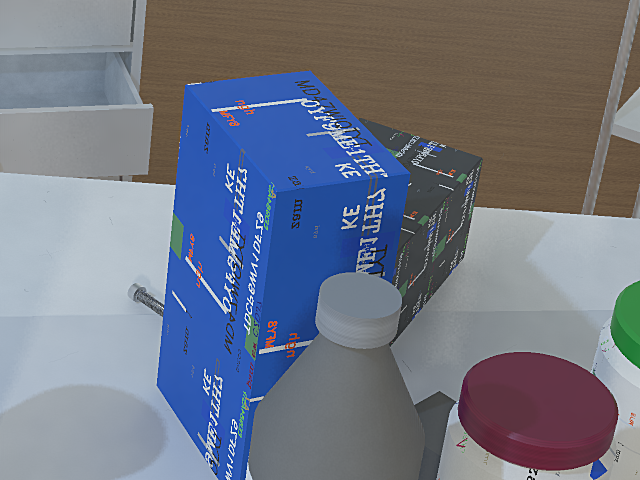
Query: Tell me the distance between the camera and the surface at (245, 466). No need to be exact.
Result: 0.86 metres
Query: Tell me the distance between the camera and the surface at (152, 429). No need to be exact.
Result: 0.91 metres
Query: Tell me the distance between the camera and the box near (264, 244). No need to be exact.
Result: 0.80 metres
